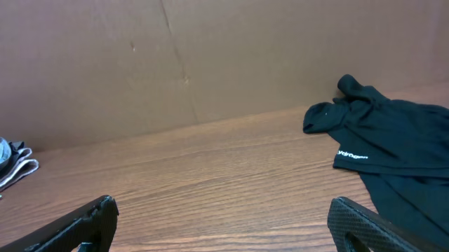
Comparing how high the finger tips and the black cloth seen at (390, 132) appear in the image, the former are lower.
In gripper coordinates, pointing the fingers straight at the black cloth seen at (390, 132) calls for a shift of 0.28 m to the right and 0.10 m down.
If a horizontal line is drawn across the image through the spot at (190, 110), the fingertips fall below it.
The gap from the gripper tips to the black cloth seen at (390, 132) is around 0.40 m.
